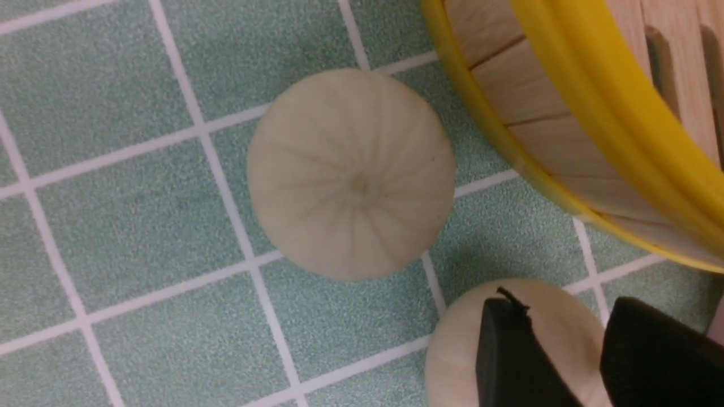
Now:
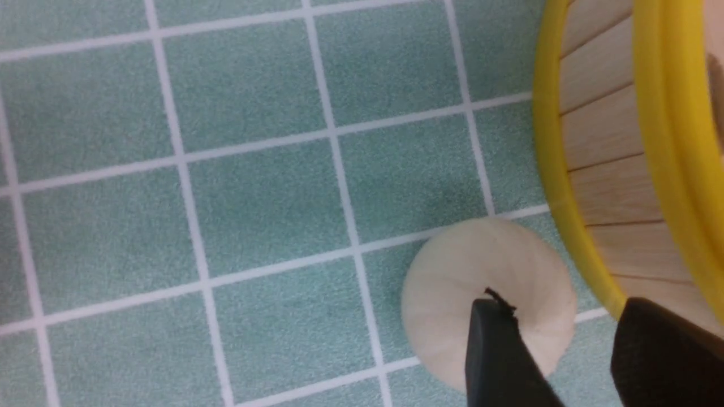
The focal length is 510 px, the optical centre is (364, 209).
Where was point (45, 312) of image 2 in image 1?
out of view
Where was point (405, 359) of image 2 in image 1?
[278, 249]
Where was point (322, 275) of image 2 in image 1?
[165, 162]
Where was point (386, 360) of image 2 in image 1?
[256, 253]
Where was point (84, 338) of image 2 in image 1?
out of view
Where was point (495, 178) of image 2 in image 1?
[367, 24]
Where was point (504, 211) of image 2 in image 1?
[383, 65]
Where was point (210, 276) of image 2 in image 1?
[32, 175]
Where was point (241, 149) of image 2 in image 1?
[42, 19]
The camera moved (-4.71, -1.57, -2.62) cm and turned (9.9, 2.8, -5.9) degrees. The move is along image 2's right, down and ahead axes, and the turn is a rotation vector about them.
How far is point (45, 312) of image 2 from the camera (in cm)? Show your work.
In image 1: out of view, so can't triangulate
Depth by eye ≈ 15.0 cm
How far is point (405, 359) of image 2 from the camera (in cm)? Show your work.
In image 1: (278, 249)
Lens distortion: small
With the camera's turn undone = (278, 249) rotated by (-9.9, -2.8, 5.9) degrees = (241, 330)
Parallax in x = 241 − 405 = -164 px
Pixels from centre = 241 − 364 = -123 px
Depth = (focal length × move right − pixels from centre × move ahead) / parallax = (510 × (-4.71) − (-123) × (-2.62)) / (-164) = (-2402.1 − 322.26) / (-164) = -2724.36 / (-164) = 16.6 cm
